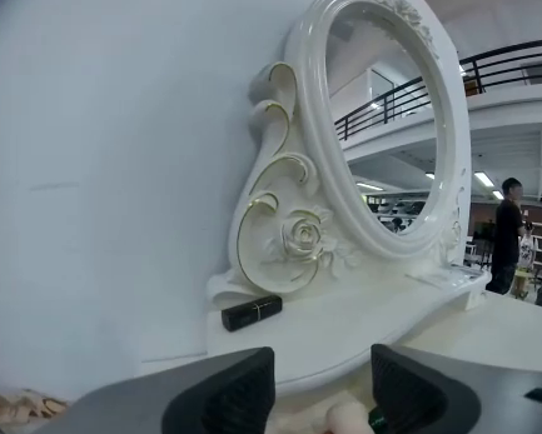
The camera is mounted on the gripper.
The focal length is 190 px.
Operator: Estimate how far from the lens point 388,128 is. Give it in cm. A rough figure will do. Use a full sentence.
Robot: The range from the camera to point 388,128 is 323 centimeters.
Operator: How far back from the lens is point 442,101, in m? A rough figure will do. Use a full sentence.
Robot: The range from the camera to point 442,101 is 0.39 meters.
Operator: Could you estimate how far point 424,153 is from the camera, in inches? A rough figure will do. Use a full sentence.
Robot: Point 424,153 has a depth from the camera of 116 inches.
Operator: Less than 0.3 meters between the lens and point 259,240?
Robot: Yes
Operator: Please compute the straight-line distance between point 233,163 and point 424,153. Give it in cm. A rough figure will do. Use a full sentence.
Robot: The actual distance between point 233,163 and point 424,153 is close to 427 centimeters.
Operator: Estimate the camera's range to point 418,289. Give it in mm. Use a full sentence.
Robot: The camera sees point 418,289 at a depth of 262 millimeters.
